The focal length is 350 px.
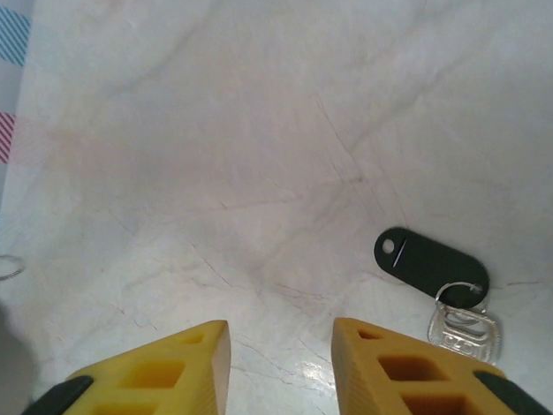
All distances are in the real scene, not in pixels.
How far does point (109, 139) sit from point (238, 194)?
195mm

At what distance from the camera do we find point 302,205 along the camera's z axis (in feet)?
0.632

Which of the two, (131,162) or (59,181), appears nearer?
(131,162)

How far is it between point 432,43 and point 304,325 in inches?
5.93

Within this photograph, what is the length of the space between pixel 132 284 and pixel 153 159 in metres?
0.107

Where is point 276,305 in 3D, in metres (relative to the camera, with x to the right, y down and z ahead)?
(0.000, 0.056, 0.196)

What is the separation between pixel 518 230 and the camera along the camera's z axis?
0.428 feet

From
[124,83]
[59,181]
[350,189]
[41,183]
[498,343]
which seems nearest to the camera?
[498,343]

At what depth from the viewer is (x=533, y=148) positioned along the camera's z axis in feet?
0.428

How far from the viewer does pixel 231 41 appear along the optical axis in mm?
245

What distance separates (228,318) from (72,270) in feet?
0.784

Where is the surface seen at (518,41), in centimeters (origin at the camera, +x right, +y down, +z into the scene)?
(9.6, -6.6, 13.7)

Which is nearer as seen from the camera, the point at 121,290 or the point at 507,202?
the point at 507,202

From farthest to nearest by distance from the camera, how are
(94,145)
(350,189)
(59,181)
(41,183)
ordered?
1. (41,183)
2. (59,181)
3. (94,145)
4. (350,189)

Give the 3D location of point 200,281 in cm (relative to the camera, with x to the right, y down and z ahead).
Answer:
(-5.2, 5.1, 23.7)

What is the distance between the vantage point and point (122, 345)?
289 millimetres

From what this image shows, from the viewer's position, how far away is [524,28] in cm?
13.6

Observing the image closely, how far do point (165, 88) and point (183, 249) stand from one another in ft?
0.455

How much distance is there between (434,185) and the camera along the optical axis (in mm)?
151

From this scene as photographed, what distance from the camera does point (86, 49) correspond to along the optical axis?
40.8 cm

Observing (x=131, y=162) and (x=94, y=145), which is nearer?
(x=131, y=162)

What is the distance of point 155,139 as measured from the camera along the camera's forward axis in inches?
11.48

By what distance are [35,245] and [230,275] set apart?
1.176 feet
